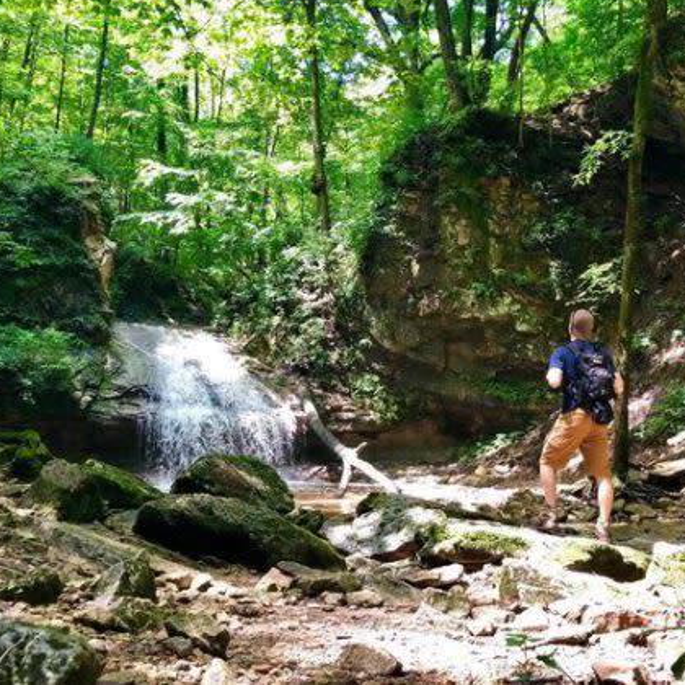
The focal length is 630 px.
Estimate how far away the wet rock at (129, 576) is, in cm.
352.0
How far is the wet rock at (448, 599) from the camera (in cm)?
416.6
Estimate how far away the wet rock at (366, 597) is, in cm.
421.9
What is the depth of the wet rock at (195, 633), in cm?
296.7
